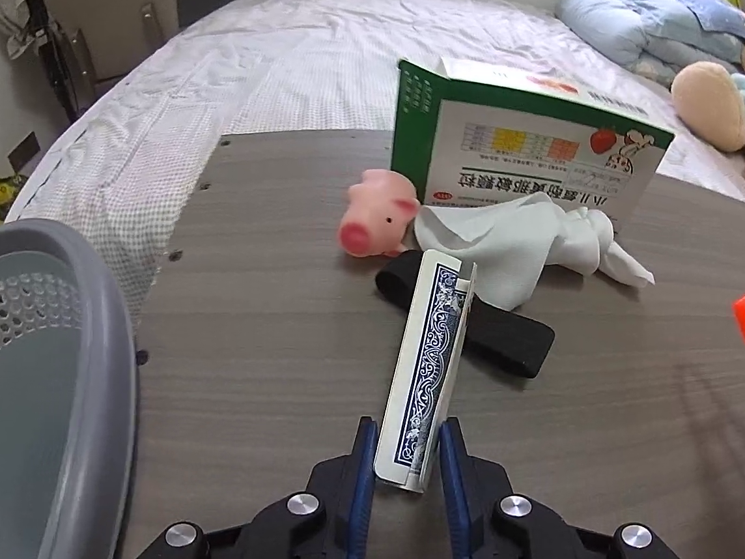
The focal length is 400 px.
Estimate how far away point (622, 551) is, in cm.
6.1
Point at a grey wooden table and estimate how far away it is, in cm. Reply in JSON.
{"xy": [279, 350], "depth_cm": 15.5}
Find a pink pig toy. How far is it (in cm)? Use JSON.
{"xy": [378, 211], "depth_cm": 16.1}
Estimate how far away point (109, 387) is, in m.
0.115
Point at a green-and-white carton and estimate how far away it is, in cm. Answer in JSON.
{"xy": [531, 154], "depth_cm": 17.6}
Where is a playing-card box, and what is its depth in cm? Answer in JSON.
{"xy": [426, 367], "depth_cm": 12.9}
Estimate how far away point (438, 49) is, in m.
0.626
